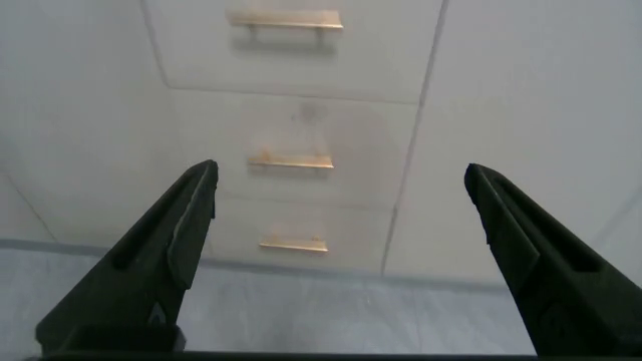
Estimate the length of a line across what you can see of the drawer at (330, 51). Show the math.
Real size ≈ 38.8 cm
Opposite edges: (157, 51), (428, 51)
Apparent size = 428 − 157 = 271 px
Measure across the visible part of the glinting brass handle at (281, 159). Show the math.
Real size ≈ 15.2 cm
Opposite edges: (248, 158), (332, 162)
Apparent size = √((332 − 248)² + (162 − 158)²) = 84 px
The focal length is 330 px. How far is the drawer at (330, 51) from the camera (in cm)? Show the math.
Depth = focal length × real size ÷ apparent size = 330 × 38.8 ÷ 271 = 47.2 cm
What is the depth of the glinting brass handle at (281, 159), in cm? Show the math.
Depth = focal length × real size ÷ apparent size = 330 × 15.2 ÷ 84 = 59.7 cm
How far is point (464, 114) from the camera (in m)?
0.515
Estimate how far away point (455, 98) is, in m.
0.498
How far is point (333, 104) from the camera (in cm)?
51.7
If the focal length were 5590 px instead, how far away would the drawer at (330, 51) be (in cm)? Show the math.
Depth = focal length × real size ÷ apparent size = 5590 × 38.8 ÷ 271 = 800.3 cm
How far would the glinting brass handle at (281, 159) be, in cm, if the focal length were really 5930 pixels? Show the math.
Depth = focal length × real size ÷ apparent size = 5930 × 15.2 ÷ 84 = 1073.0 cm
